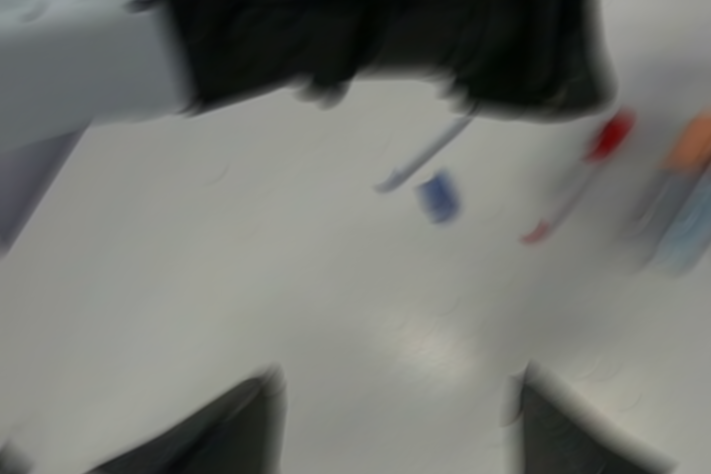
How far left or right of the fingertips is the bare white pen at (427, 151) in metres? 0.010 m right
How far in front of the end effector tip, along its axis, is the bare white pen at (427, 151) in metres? about 0.378 m
